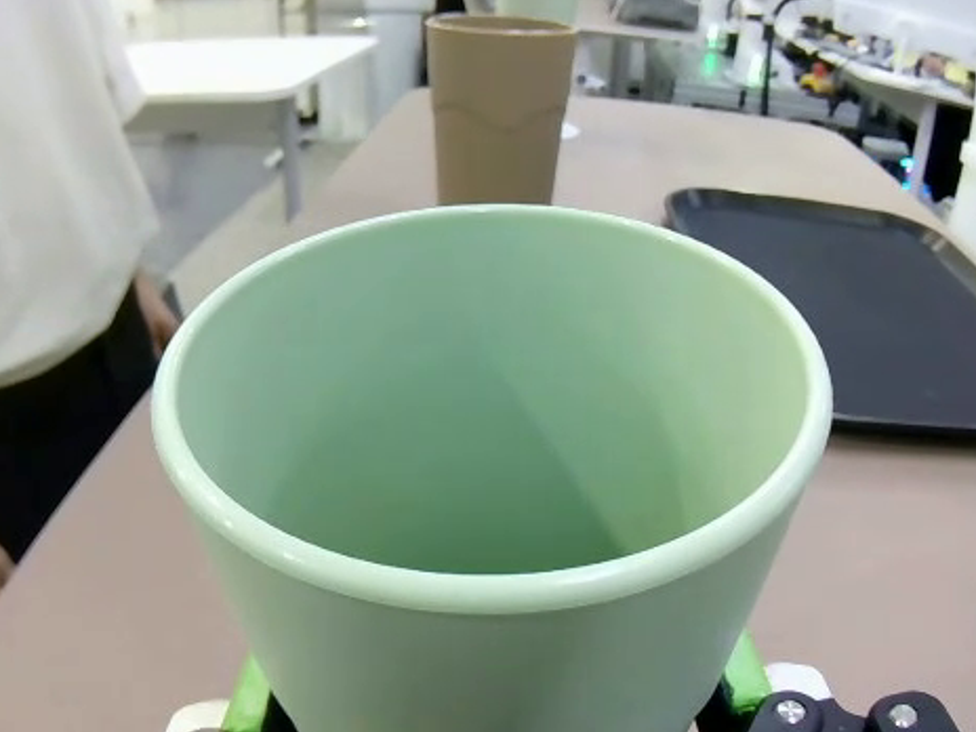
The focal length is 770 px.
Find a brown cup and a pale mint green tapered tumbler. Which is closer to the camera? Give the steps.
Brown cup: at (501, 70), depth: about 38.7 cm
Pale mint green tapered tumbler: at (491, 455), depth: about 13.6 cm
Comparison: 13.6 < 38.7
Closer to the camera: pale mint green tapered tumbler
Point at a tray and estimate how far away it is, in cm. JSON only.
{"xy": [937, 354], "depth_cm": 41.7}
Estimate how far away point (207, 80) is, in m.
1.120
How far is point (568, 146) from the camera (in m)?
0.765
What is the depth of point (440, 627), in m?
0.062
